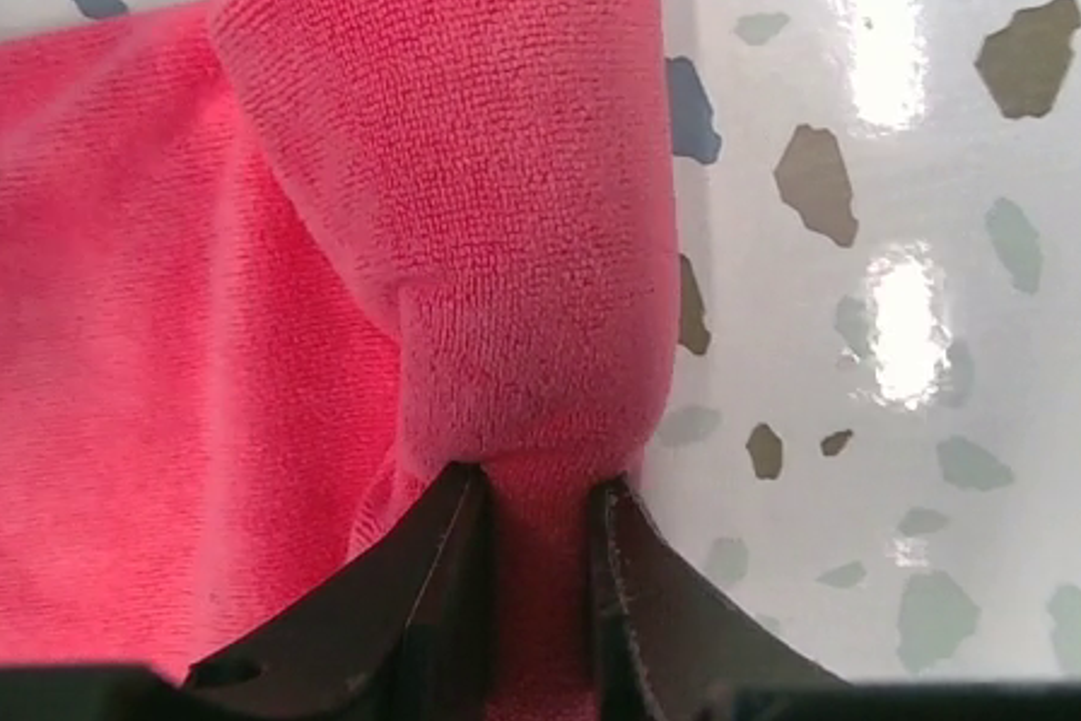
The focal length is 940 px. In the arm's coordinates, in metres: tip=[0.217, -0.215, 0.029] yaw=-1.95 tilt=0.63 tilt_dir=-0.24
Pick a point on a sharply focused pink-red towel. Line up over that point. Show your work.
Sharply focused pink-red towel: at (172, 285)
Where the gripper would land: (540, 478)
Gap right in the image ≈ -0.065 m
Gap up in the image ≈ 0.028 m
Image right, in the arm's axes = (cos(yaw), sin(yaw)) = (cos(-1.95), sin(-1.95)) = (-0.370, -0.929)
Image up, in the arm's axes = (-sin(yaw), cos(yaw)) = (0.929, -0.370)
Move = gap right × image right + gap up × image up = -0.065 × (-0.370, -0.929) + 0.028 × (0.929, -0.370) = (0.050, 0.050) m
Goal = tip + move = (0.217, -0.215) + (0.050, 0.050) = (0.267, -0.165) m
Distance to move = √(0.050² + 0.050²) = 0.071 m
Lined up to begin with (within 0.02 m)? 0.071 ≥ 0.02, so no
